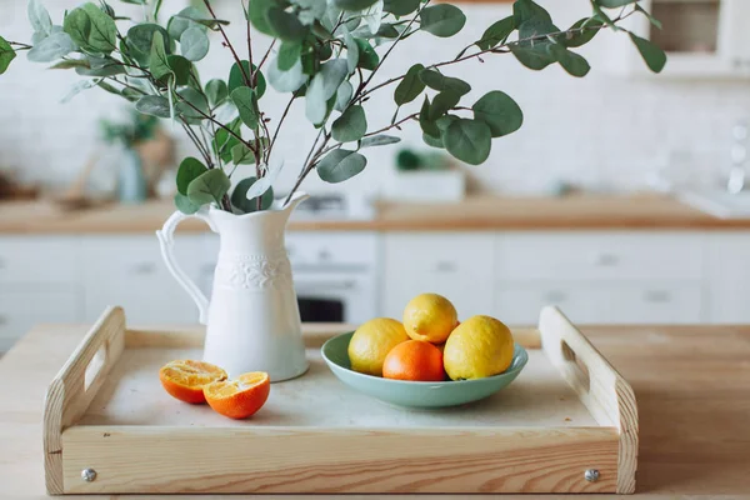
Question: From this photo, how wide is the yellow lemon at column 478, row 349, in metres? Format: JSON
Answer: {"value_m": 0.07}

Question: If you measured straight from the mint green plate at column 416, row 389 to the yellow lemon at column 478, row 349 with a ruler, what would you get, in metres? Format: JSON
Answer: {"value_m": 0.07}

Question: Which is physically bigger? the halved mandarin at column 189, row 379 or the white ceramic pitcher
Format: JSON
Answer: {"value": "white ceramic pitcher"}

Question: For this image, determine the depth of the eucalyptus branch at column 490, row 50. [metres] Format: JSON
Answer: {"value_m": 1.33}

